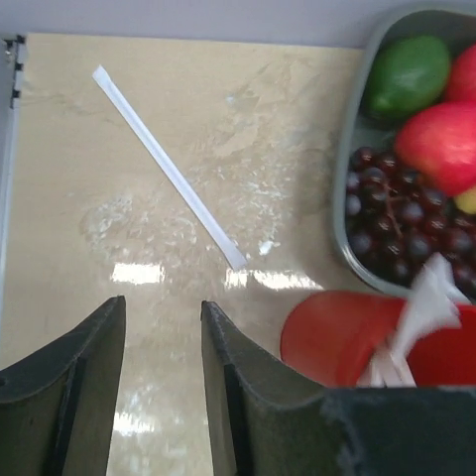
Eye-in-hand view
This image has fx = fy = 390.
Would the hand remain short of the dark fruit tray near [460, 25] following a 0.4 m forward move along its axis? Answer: no
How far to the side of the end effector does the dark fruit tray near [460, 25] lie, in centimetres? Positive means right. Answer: +25
